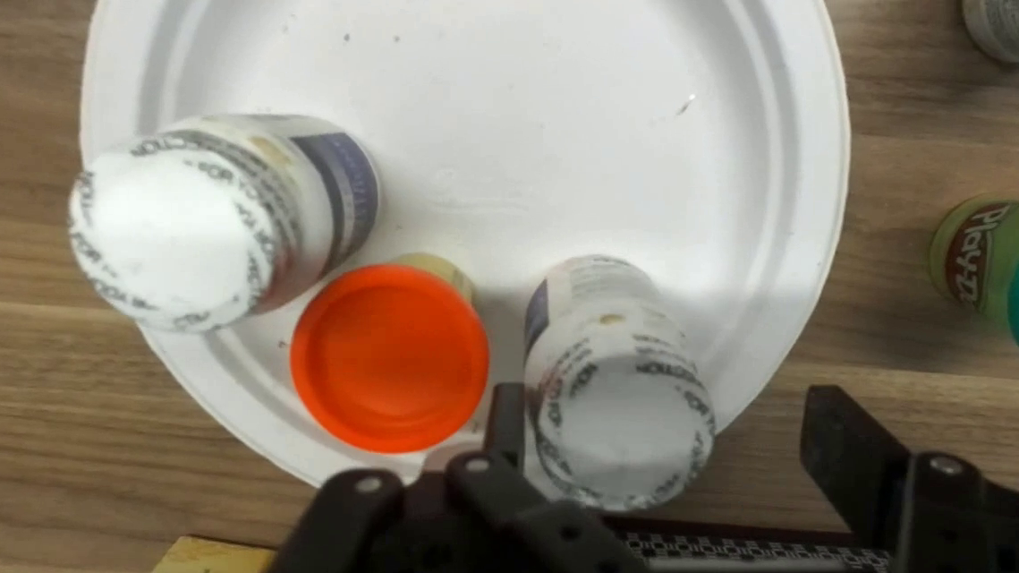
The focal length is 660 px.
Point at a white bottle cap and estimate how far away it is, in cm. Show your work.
Position in the image: (182, 249)
Edges: (182, 133), (182, 330)
Size in pixels = 330 - 133 = 197 px
Real size ≈ 3.9 cm
Depth = focal length · real size / size in pixels = 660 · 3.9 / 197 = 13.1 cm
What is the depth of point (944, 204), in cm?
21.5
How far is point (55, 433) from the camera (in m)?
0.233
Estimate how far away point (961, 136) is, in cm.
20.8
